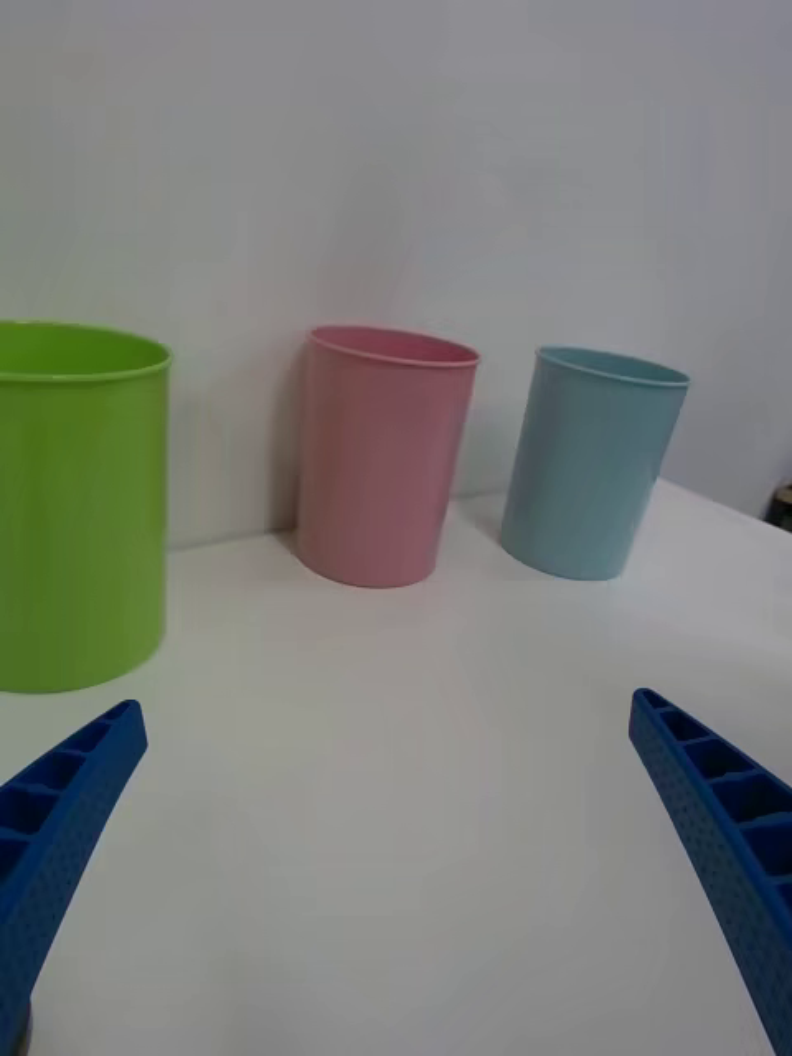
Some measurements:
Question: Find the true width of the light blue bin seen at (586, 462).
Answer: Roughly 145 millimetres

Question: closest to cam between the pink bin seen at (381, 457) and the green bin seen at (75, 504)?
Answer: The green bin

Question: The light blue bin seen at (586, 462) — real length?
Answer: Roughly 267 millimetres

